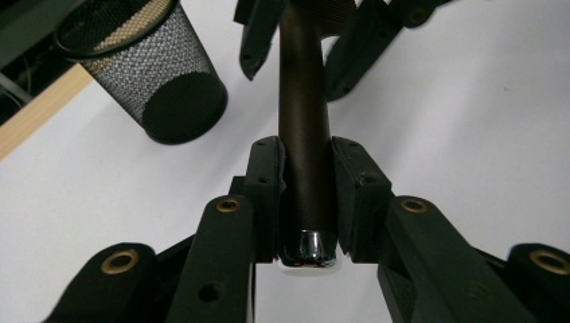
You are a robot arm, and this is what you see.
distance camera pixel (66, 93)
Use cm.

Close to 35.4 cm.

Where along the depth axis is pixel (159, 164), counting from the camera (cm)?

The depth is 24.5 cm.

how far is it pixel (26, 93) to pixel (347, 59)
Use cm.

166.9 cm or so.

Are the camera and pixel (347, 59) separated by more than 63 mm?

yes

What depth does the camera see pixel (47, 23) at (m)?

Its depth is about 1.269 m.

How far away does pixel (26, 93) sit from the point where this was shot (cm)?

The depth is 127.7 cm.

